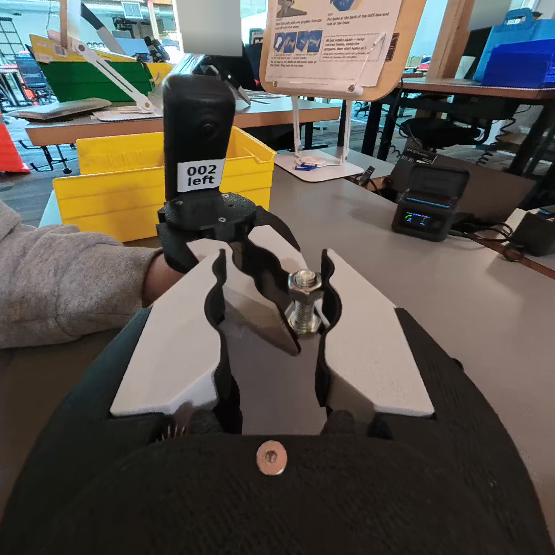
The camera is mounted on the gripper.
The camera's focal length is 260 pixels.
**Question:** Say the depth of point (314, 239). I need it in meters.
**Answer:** It's roughly 0.40 m from the lens.

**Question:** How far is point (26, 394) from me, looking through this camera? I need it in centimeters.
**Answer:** Estimated at 21 cm.

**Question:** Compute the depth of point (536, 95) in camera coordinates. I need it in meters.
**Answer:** 1.18 m from the camera.

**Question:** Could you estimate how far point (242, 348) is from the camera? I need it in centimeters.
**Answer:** Somewhere near 25 cm.

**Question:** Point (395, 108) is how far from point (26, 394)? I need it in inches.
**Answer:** Estimated: 102 in.

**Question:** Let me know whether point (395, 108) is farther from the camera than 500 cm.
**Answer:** No.

